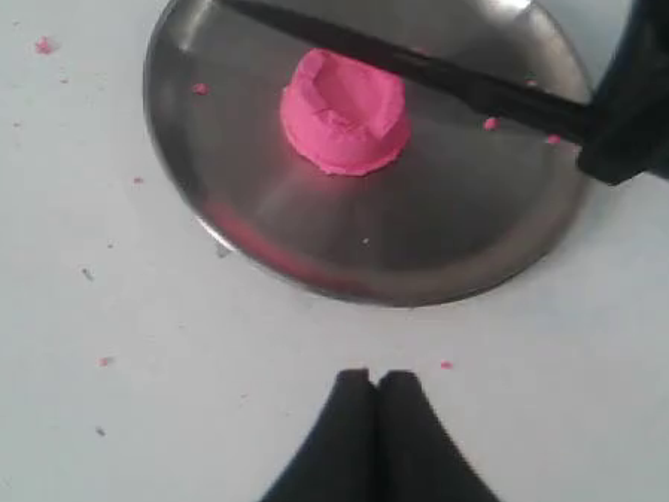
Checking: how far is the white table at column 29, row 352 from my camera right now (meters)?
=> 0.337 m
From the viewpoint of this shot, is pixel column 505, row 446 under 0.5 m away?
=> Yes
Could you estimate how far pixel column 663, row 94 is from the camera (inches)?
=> 10.6 in
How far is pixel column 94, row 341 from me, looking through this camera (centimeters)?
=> 34.3 cm
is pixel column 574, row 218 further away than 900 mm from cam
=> No
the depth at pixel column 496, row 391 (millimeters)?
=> 356 mm
